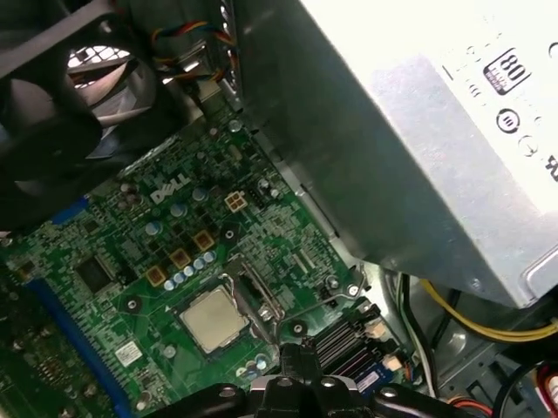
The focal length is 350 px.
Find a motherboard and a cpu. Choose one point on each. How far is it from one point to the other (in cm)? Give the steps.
Motherboard: pixel (131, 260), depth ≈ 21.8 cm
Cpu: pixel (212, 319), depth ≈ 21.5 cm
Difference across the image ≈ 6.3 cm
Depth difference = 21.8 - 21.5 = 0.3 cm
Distance = sqrt(difference across the image^2 + depth difference^2) = sqrt(6.3^2 + 0.3^2) = 6.3 cm
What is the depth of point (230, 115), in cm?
22.7
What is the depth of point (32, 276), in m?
0.213
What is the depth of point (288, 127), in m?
0.173
